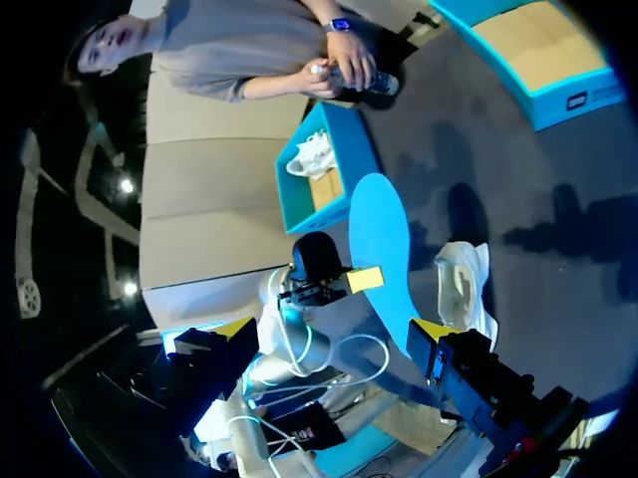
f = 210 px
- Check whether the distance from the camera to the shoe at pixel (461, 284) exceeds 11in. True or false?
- True.
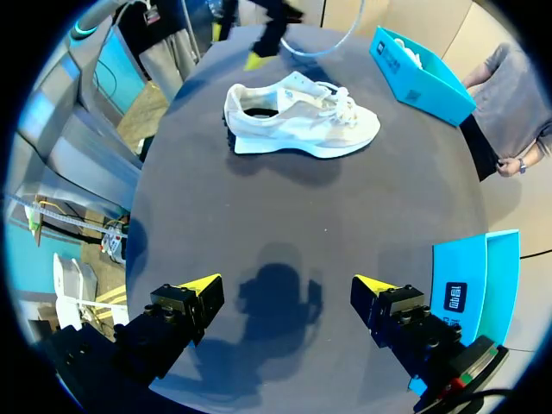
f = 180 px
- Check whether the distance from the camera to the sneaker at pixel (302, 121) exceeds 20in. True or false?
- False.
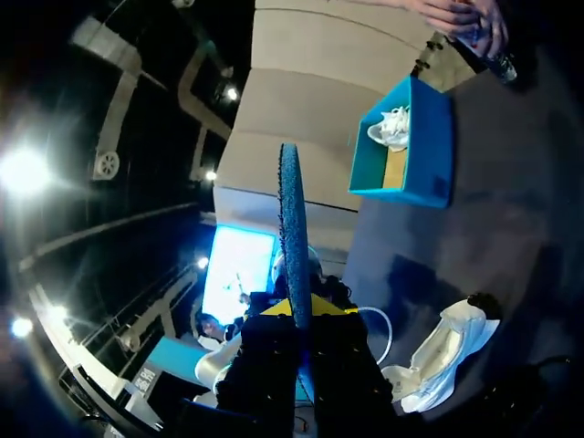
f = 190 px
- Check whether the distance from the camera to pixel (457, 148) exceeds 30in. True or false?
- False.
